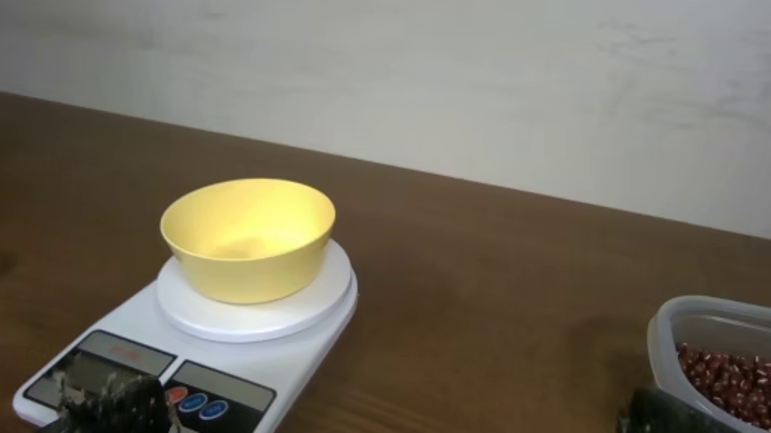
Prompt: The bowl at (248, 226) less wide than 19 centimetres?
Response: Yes.

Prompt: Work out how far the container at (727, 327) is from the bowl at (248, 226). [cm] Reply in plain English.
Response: 34.9 centimetres or so.

